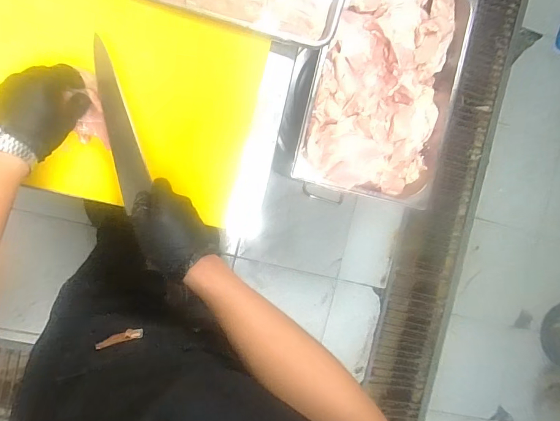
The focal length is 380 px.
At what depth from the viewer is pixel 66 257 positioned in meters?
1.350

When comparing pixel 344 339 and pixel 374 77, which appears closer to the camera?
pixel 374 77

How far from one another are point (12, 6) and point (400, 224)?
1.396 meters

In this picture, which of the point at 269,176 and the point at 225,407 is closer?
the point at 225,407

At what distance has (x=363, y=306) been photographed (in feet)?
5.052

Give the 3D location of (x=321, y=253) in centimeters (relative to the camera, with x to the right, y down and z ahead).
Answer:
(15.6, 15.8, 146.9)

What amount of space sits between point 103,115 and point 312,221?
3.312 feet

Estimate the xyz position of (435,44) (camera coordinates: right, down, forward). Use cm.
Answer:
(34.0, -36.6, 84.0)

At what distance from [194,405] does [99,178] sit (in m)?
0.328

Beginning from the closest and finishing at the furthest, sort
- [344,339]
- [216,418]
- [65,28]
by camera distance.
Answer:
[216,418] < [65,28] < [344,339]

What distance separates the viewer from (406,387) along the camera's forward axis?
1.660m

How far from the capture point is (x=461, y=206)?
1621 mm

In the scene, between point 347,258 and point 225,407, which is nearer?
point 225,407

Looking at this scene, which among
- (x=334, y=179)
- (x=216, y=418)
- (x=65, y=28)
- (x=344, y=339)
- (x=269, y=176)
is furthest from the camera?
(x=344, y=339)

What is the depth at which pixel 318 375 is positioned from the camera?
40.3cm

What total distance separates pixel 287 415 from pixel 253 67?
17.32 inches

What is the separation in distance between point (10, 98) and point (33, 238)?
3.565 feet

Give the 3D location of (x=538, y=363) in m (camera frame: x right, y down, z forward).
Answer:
(1.111, 0.655, 1.769)

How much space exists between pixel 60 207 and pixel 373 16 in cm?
117.3

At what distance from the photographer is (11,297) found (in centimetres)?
130.9

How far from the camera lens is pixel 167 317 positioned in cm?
49.2

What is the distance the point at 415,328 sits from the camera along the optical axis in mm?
1716

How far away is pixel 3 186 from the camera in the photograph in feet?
1.217
